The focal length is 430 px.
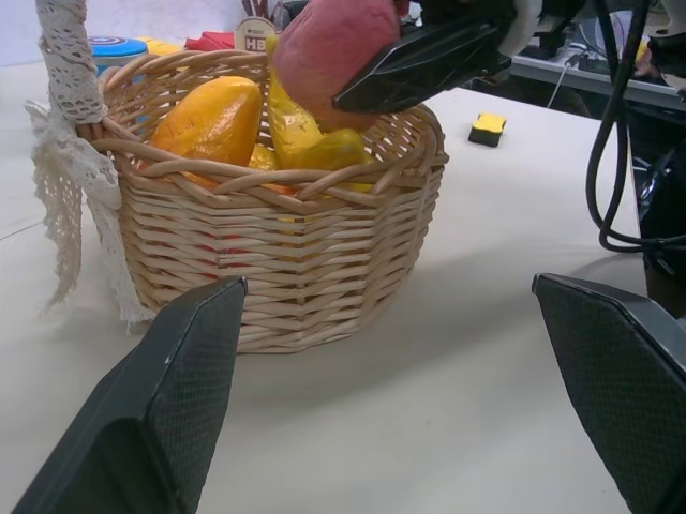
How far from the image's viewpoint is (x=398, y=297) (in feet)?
0.88

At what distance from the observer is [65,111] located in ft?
0.54

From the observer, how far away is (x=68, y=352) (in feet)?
0.67

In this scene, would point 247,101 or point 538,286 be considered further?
point 247,101

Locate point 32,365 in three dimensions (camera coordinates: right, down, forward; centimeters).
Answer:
(-14.5, 5.0, 19.6)

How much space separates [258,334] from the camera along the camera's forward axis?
20.4 cm

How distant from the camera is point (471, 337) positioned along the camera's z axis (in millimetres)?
248

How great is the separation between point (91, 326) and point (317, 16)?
0.613 feet

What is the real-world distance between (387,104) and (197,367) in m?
0.14

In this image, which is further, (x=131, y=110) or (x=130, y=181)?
(x=131, y=110)

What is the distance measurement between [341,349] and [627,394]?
0.550 ft

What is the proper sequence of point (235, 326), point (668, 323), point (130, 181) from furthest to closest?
point (130, 181) → point (235, 326) → point (668, 323)

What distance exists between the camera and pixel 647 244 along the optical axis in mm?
355

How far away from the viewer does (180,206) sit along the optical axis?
0.17m

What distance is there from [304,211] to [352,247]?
3.2 cm

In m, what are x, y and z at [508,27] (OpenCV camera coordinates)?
(0.071, -0.099, 0.179)

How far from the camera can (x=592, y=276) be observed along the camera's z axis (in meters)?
0.32

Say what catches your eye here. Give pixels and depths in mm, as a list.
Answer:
- yellow banana [295,135]: 250 mm
